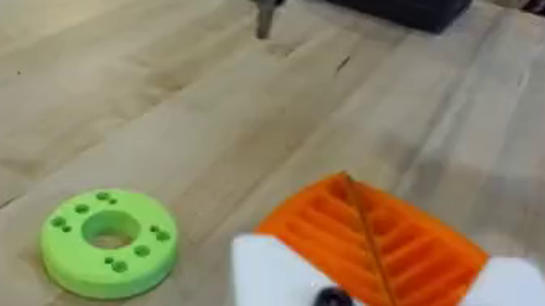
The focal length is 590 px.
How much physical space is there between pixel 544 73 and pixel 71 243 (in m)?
0.593

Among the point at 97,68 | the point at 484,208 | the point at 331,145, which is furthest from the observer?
the point at 97,68

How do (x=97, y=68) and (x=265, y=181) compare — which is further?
(x=97, y=68)

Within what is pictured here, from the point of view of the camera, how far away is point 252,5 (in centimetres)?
78.6

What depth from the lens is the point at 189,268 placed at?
0.384m

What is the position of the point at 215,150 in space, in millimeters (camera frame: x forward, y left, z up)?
(499, 49, 2)

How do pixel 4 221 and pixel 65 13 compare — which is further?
pixel 65 13

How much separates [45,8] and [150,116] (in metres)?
0.275

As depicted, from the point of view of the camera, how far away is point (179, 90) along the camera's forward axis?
574mm

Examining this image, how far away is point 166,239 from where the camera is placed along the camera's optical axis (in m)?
0.378

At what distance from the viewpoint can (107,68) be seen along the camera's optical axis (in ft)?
1.950

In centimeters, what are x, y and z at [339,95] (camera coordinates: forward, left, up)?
(61.3, -6.7, 5.8)

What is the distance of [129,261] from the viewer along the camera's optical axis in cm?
35.3

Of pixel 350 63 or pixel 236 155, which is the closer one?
pixel 236 155

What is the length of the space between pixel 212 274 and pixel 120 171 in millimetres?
128

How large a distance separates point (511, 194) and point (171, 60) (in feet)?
1.157

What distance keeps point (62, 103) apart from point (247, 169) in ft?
0.614

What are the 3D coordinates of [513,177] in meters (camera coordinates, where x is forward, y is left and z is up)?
(0.535, -0.206, -0.022)

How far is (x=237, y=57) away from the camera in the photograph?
2.153 feet

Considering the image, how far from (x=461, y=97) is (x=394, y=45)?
12.6cm

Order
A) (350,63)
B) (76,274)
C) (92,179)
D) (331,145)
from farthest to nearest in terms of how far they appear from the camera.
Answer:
(350,63) > (331,145) > (92,179) > (76,274)

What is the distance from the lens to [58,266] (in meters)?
0.342

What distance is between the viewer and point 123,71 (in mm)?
592
